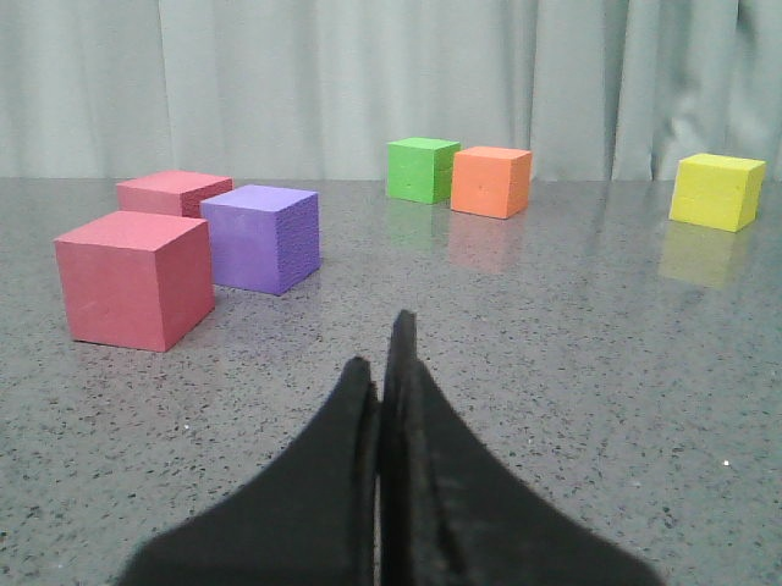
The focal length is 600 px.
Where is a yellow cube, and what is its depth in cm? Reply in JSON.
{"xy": [717, 188], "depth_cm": 56.8}
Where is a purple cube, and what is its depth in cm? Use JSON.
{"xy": [264, 232], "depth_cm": 40.0}
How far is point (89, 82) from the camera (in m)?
0.72
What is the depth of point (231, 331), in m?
0.36
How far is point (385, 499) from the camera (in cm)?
10.0
